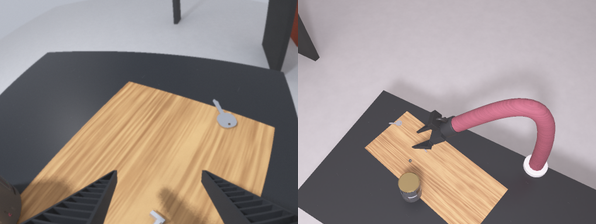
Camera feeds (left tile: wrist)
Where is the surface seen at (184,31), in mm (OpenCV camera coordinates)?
(401, -892, 2061)

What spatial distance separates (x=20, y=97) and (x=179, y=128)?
32.4 cm

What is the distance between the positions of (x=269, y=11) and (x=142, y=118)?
6.044 ft

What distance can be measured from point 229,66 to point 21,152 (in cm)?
37.8

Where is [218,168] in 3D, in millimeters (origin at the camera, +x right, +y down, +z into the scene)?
(76, 60, 201)

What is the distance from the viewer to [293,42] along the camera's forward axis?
1819mm

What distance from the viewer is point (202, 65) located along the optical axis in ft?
1.153

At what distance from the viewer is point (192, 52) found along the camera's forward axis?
66.67 inches

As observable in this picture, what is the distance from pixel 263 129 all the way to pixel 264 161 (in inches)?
1.95

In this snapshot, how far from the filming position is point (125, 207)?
17.9 cm

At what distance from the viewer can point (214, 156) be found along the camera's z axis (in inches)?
8.33

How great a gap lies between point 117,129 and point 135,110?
4.1 centimetres

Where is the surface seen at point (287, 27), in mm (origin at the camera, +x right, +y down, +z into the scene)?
(920, -577, 1016)

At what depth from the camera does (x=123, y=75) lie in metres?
0.349

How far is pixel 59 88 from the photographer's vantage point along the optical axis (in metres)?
0.347

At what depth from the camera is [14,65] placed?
2080mm

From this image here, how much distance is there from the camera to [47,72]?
1.330 ft

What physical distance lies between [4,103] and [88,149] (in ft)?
0.850
